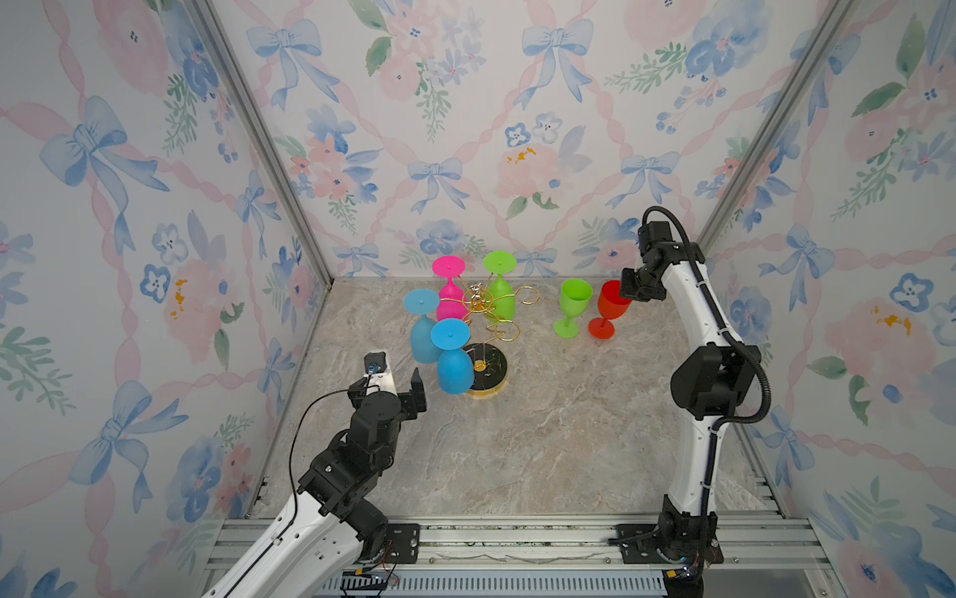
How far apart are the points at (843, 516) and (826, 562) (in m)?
0.116
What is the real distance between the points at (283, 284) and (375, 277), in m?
0.305
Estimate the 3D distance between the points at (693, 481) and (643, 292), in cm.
39.7
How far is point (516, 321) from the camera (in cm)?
113.0
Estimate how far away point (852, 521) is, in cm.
69.1
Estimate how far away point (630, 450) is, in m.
0.886
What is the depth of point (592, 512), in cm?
80.4
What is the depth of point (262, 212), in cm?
92.2
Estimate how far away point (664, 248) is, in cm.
69.0
